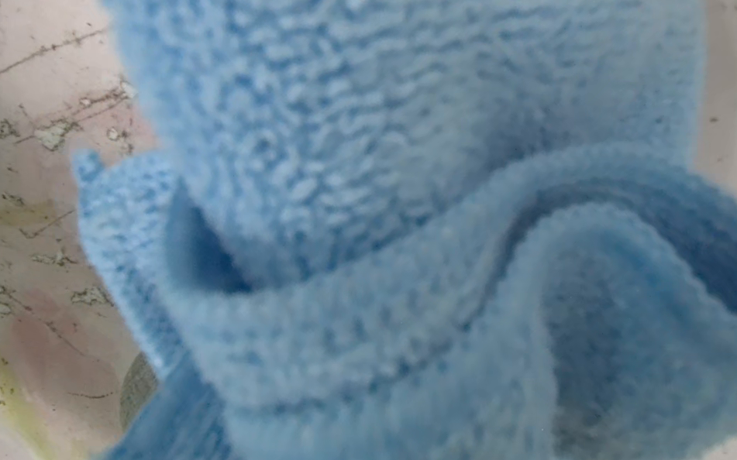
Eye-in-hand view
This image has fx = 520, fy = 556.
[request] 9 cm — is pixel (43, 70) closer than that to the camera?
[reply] nope
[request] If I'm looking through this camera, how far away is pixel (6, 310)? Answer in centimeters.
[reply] 24.2
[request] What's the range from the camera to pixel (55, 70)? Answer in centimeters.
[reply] 17.0
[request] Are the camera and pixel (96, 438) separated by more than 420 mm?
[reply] nope
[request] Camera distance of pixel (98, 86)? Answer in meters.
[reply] 0.166
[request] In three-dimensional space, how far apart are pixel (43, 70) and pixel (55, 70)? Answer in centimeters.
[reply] 0.5
